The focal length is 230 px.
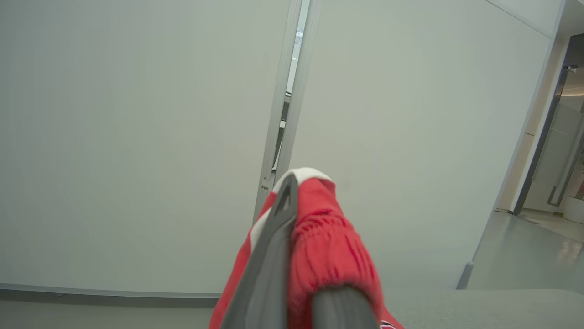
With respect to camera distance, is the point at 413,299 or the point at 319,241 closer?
the point at 319,241

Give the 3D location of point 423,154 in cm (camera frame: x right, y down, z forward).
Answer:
(48.1, -3.7, 80.7)

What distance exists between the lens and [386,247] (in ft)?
2.813

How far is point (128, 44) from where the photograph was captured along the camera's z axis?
54.9 centimetres

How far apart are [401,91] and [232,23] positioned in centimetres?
55.9

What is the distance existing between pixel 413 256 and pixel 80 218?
1147 millimetres

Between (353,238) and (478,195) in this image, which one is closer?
(353,238)

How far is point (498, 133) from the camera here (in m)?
0.864

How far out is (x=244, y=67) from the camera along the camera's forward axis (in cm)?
62.6

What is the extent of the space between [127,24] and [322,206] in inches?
28.28

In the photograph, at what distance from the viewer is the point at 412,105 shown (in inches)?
29.77

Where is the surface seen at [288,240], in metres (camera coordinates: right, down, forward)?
(-0.001, 0.026, 0.075)

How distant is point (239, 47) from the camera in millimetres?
610

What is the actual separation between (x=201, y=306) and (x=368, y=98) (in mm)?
897

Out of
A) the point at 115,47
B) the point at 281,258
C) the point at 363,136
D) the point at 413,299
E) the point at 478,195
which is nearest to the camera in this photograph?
the point at 281,258

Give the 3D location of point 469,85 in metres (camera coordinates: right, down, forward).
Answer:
(0.645, -0.287, 0.789)

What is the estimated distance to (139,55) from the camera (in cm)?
56.0

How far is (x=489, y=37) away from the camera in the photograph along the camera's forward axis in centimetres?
76.9

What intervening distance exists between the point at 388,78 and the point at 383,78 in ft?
0.060

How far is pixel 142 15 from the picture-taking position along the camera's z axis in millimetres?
541

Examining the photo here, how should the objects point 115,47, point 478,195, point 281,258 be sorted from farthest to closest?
point 478,195 → point 115,47 → point 281,258

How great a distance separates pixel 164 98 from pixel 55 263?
58.0 centimetres

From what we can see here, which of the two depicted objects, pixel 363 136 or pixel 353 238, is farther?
pixel 363 136
